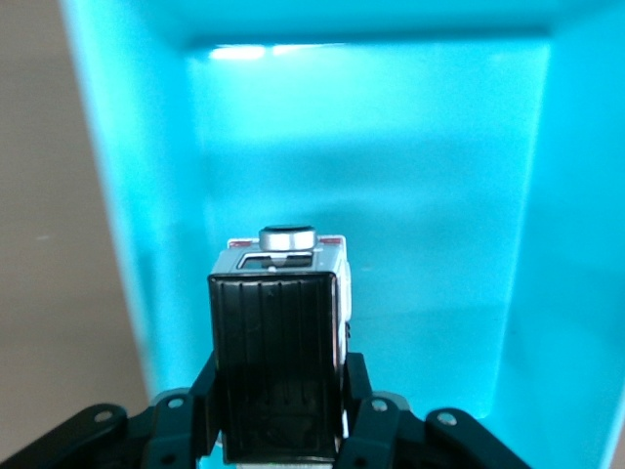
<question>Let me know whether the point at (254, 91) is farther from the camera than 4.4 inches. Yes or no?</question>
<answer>yes</answer>
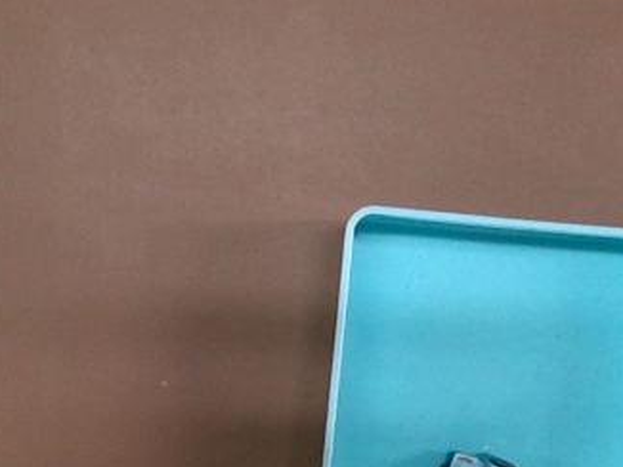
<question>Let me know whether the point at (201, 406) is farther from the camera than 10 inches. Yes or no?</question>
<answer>yes</answer>
